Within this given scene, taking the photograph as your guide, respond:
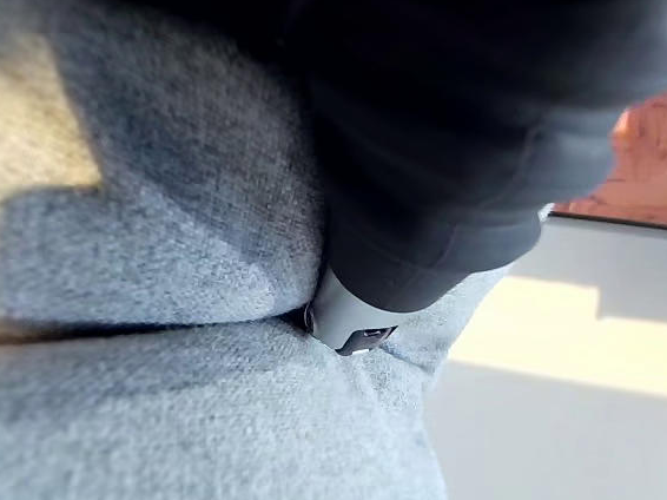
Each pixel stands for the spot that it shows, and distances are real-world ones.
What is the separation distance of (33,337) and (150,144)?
0.140ft

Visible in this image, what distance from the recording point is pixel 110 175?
0.064 m

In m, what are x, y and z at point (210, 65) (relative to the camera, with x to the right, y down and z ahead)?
(-0.021, -0.032, 0.062)

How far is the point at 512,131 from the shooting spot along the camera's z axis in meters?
0.060

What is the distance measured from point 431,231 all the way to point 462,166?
0.050ft

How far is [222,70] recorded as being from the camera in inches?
2.50

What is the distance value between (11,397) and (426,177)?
0.080 meters

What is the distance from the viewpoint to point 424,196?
0.071 meters

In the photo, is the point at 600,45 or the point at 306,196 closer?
the point at 600,45

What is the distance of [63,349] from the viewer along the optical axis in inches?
2.78

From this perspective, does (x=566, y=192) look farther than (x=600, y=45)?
Yes

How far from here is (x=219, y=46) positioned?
6.1 centimetres

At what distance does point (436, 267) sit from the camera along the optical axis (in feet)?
0.261

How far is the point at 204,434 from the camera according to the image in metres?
0.074

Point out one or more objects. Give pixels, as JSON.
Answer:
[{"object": "fabric", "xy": [184, 265]}]

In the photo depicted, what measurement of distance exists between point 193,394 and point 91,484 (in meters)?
0.022

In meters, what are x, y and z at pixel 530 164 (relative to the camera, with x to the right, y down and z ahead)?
(0.036, -0.016, 0.065)
